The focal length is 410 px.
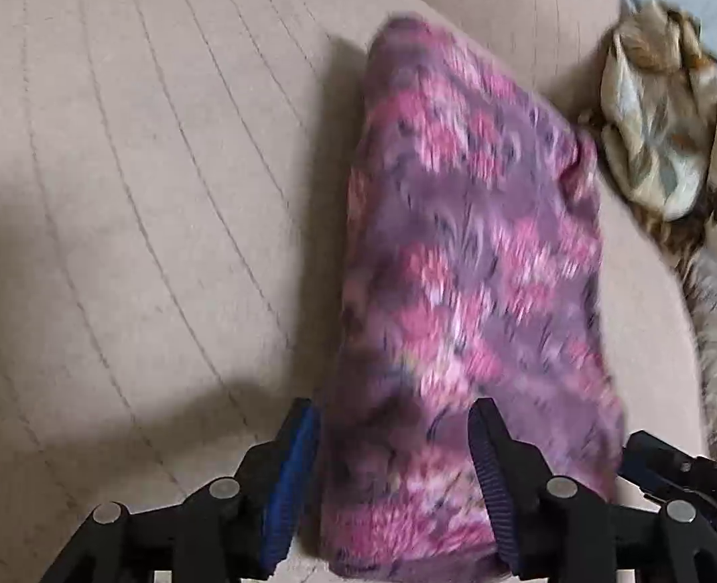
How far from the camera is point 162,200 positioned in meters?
0.123

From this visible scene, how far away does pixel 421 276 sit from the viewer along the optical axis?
133 mm

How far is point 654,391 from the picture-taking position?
1.079 ft

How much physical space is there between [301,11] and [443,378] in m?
0.234

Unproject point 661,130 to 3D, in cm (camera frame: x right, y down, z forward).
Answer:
(41.8, -23.2, 43.1)

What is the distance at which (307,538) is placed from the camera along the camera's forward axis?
0.357 ft

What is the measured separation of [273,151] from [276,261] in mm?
51

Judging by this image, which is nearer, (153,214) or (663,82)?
(153,214)

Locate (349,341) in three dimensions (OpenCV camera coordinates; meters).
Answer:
(-0.003, 0.015, 0.128)

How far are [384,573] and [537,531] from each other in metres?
0.062

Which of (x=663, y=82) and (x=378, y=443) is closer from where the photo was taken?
(x=378, y=443)

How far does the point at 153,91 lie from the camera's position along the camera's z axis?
13.4 cm

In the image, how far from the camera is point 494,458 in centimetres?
8.5

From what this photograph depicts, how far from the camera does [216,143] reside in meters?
0.144

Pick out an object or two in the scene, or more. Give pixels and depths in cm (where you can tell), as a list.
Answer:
- soft purple-pink floral cloth (466,266)
- matt beige quilted cushion (98,152): 11.3 cm

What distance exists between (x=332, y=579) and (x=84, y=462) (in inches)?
3.18

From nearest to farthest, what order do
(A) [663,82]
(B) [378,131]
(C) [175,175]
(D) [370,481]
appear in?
(D) [370,481], (C) [175,175], (B) [378,131], (A) [663,82]

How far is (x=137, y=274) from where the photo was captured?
11.0cm
